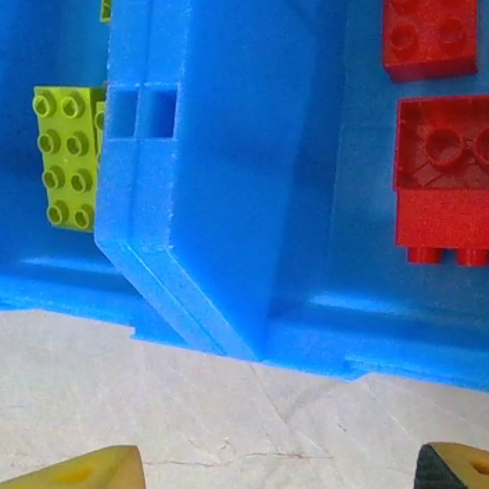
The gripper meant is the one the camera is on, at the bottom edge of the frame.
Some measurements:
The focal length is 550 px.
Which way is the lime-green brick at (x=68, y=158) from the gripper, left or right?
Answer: left
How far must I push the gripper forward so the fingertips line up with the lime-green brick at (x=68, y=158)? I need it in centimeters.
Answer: 16
